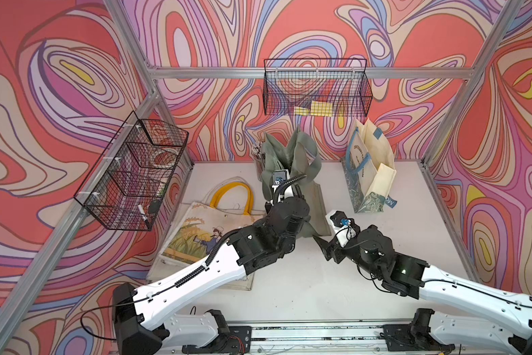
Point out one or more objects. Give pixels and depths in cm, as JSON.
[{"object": "yellow sticky notes", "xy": [316, 108], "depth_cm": 93.4}]
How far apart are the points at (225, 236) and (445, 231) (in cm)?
89.8
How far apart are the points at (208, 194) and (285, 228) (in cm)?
69.6
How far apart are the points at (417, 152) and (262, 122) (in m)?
0.78
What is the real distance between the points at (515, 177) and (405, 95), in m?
0.48
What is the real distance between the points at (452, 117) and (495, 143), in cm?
26.4
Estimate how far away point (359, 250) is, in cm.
56.2
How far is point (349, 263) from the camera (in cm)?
91.2
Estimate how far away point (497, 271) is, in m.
0.84
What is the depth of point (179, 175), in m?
1.20
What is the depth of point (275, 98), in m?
1.03
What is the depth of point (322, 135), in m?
1.16
